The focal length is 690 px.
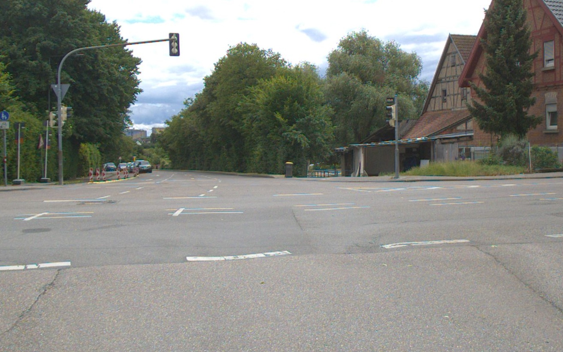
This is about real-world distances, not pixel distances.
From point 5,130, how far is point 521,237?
2543 centimetres

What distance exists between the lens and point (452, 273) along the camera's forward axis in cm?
801

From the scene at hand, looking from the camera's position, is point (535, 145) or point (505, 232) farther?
point (535, 145)

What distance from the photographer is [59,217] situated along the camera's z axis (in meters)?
14.5

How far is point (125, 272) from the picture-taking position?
8.46m

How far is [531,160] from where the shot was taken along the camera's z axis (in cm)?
2871

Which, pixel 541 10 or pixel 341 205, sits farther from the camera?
pixel 541 10

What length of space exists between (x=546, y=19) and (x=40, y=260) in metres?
31.0

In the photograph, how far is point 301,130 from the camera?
47.6m

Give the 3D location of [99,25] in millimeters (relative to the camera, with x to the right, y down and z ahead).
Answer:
(-15386, -12162, 59403)

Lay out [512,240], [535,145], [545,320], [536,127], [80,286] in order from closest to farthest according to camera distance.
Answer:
1. [545,320]
2. [80,286]
3. [512,240]
4. [535,145]
5. [536,127]

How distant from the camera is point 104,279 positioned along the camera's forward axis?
26.3 feet

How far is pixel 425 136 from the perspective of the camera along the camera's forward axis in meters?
51.6

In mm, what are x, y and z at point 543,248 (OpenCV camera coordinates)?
(3782, 996, 9839)

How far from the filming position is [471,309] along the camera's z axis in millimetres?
6367

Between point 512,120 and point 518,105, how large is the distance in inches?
30.2

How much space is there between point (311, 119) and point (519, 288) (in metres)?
40.5

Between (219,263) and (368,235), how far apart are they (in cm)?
325

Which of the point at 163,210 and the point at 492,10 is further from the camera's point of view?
the point at 492,10

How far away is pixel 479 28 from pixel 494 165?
12403 millimetres

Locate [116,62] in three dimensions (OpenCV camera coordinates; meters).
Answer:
(-13.28, -8.79, 56.65)

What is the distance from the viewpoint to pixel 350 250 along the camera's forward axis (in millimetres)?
9982

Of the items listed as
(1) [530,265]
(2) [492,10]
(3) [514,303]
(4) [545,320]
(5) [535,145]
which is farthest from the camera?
(2) [492,10]
